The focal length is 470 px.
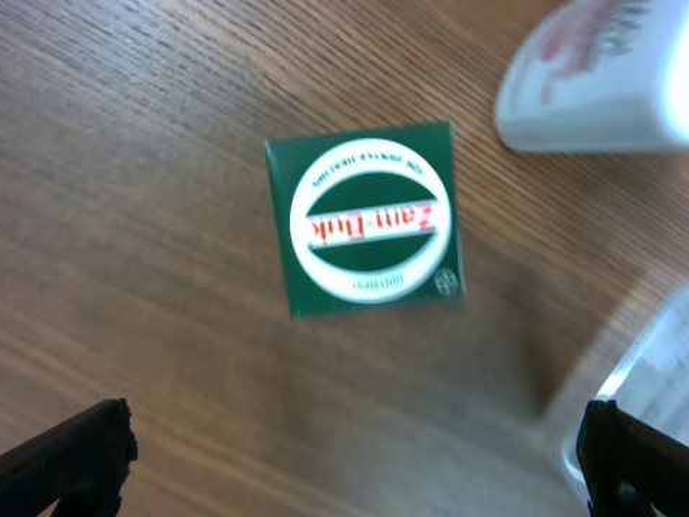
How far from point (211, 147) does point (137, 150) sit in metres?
0.027

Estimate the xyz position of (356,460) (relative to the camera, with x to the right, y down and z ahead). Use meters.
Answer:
(0.006, 0.090, 0.207)

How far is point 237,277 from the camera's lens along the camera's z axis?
0.186 m

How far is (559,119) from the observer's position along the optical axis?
0.130 meters

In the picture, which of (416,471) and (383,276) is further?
(416,471)

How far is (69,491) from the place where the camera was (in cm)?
7.9

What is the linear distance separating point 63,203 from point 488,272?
0.168 m

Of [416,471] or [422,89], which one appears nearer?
[422,89]

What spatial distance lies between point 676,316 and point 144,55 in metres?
0.236

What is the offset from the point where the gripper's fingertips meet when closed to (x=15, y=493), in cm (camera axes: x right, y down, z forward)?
(-4.8, -0.1, -2.9)

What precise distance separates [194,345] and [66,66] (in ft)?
0.367

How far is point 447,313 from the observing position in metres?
0.197

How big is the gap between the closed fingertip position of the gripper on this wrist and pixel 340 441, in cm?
11.9

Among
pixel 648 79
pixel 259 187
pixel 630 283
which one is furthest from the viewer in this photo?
pixel 630 283

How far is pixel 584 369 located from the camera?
20.8cm

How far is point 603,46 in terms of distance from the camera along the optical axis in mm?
111

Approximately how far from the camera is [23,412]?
19.0 cm

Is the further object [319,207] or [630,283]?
[630,283]

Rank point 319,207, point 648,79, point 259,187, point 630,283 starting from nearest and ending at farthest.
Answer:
point 648,79
point 319,207
point 259,187
point 630,283

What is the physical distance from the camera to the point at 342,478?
0.684 feet

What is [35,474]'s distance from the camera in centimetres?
7.0

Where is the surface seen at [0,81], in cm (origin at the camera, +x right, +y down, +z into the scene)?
(-12.0, -6.2, 16.6)

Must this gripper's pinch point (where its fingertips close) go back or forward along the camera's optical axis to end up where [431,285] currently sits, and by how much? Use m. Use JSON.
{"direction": "forward", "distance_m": 0.073}

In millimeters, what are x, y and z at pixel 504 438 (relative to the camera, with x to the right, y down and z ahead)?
(74, 83, 211)

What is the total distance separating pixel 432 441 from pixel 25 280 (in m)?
0.180

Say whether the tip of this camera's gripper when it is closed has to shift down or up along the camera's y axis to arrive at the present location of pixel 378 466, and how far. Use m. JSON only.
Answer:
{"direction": "down", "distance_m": 0.059}

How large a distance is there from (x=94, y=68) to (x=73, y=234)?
0.061 m
